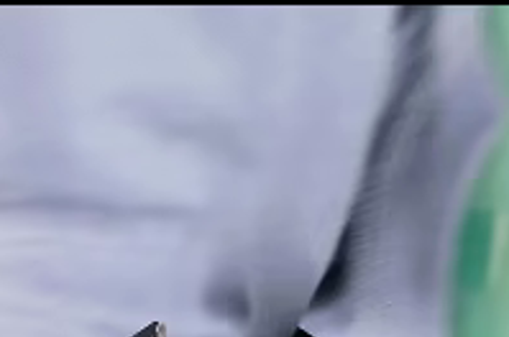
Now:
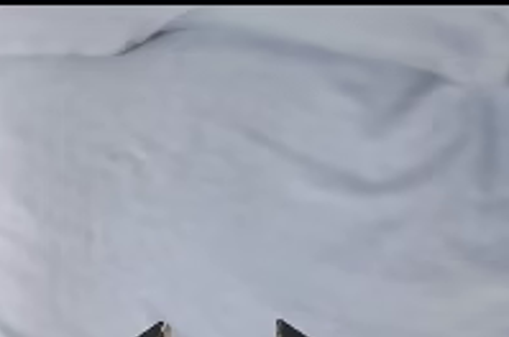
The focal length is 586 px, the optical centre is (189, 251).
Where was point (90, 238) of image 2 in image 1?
out of view
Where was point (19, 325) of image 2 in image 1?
out of view
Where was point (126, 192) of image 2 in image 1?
out of view
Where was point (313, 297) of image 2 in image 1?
out of view
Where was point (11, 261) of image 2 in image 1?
out of view
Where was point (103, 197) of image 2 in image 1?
out of view
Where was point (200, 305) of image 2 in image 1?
out of view
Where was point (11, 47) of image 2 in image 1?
out of view
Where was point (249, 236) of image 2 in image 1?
out of view
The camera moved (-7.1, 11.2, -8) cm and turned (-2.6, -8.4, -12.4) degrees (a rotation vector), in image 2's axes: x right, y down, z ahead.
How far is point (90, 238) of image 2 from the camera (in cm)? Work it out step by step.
Same point in image 1: out of view, so can't triangulate
Depth ≈ 41.7 cm
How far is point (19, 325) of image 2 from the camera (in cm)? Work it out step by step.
Same point in image 1: out of view, so can't triangulate
Depth ≈ 47.2 cm
